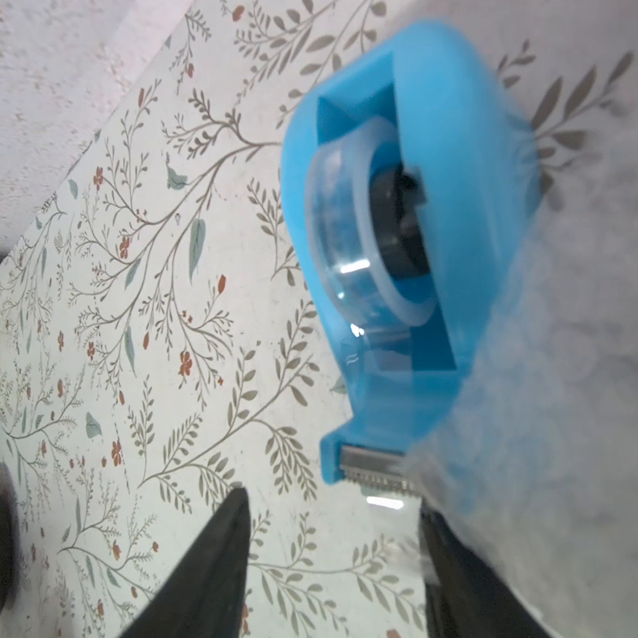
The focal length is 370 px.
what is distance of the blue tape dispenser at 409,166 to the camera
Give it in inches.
2.9 inches
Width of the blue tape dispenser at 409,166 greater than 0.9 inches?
yes
